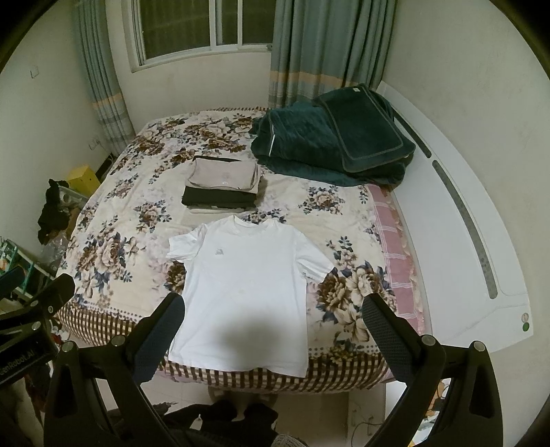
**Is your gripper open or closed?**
Your gripper is open.

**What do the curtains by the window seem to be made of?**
They seem to be made of fabric.

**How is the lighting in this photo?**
Bright and fairly even.

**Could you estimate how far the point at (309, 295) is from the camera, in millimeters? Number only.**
714

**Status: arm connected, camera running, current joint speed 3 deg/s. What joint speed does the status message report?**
The reported joint speed is 3 deg/s.

